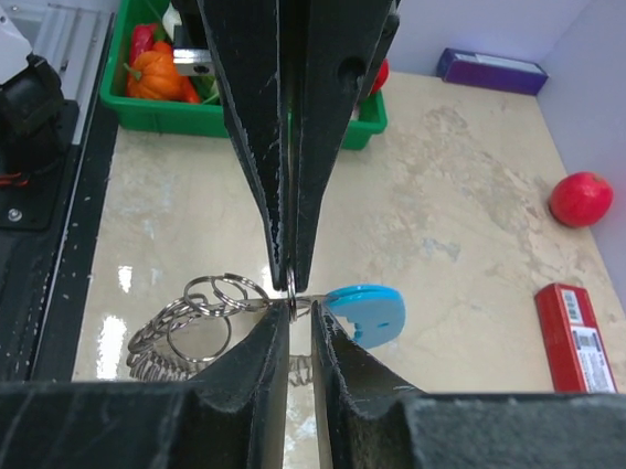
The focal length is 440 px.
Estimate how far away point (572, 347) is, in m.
0.514
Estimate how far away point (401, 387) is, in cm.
8.0
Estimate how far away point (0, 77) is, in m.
0.388
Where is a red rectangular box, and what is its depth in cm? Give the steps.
Position in the image: (577, 360)
Endpoints: (546, 346), (599, 334)
Apparent size = sqrt((599 - 546)^2 + (346 - 334)^2) = 54 px
True size ≈ 6.3 cm
Depth = focal length * true size / apparent size = 440 * 6.3 / 54 = 51.3 cm
